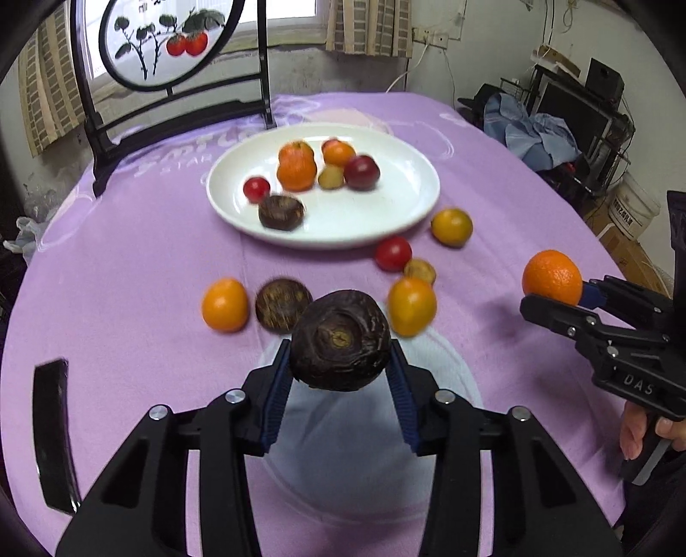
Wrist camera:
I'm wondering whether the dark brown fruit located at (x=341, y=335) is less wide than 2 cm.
no
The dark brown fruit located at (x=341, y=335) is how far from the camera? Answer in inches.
That's 4.1 in.
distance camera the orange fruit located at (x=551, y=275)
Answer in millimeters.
Depth: 119 mm.
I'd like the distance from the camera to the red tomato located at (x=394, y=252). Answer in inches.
8.3 in.
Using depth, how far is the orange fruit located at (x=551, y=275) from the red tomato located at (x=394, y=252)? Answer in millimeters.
Straight line: 124 mm.
